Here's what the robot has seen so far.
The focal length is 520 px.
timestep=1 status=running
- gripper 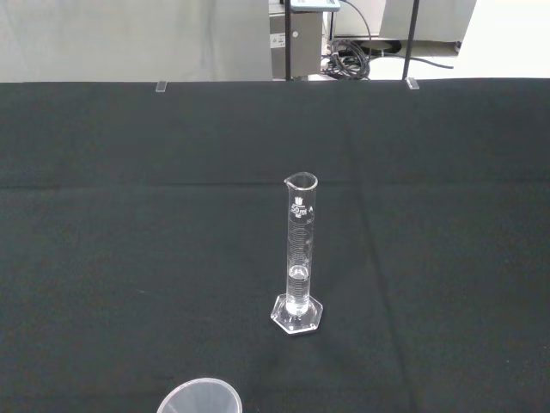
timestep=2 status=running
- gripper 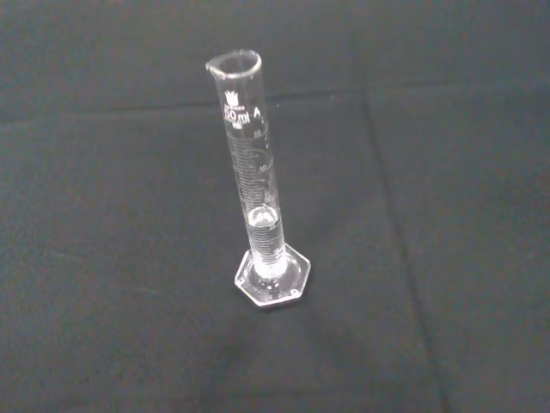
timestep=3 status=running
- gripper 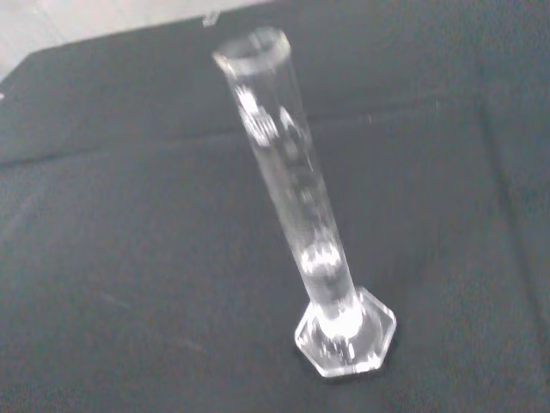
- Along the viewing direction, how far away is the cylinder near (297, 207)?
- As far as I can tell, the cylinder near (297, 207) is 240 millimeters from the camera.
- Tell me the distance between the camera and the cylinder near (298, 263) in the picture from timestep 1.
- The camera sees the cylinder near (298, 263) in the picture from timestep 1 at a depth of 548 millimeters.
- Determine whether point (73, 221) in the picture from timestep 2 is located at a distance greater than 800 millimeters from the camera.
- No.
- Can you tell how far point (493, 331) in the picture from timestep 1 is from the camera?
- Point (493, 331) in the picture from timestep 1 is at a depth of 601 millimeters.
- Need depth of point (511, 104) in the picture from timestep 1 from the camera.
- From where the picture was taken, point (511, 104) in the picture from timestep 1 is about 990 millimeters away.
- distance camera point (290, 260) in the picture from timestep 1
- The distance from the camera to point (290, 260) in the picture from timestep 1 is 548 millimeters.
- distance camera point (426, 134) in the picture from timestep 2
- From the lens, point (426, 134) in the picture from timestep 2 is about 530 millimeters away.
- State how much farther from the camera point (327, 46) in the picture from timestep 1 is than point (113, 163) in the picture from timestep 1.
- The difference in camera distance, point (327, 46) in the picture from timestep 1 minus point (113, 163) in the picture from timestep 1, is 1707 millimeters.
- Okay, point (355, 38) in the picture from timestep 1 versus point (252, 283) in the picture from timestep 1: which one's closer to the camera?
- Out of point (355, 38) in the picture from timestep 1 and point (252, 283) in the picture from timestep 1, closest to the camera is point (252, 283) in the picture from timestep 1.
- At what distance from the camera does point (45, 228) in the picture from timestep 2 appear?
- The camera sees point (45, 228) in the picture from timestep 2 at a depth of 487 millimeters.
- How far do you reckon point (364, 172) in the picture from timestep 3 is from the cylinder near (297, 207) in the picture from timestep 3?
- The distance of point (364, 172) in the picture from timestep 3 from the cylinder near (297, 207) in the picture from timestep 3 is about 206 millimeters.
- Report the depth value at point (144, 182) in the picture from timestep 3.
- The distance between the camera and point (144, 182) in the picture from timestep 3 comes out to 511 millimeters.
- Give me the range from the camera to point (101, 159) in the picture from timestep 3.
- The camera sees point (101, 159) in the picture from timestep 3 at a depth of 566 millimeters.
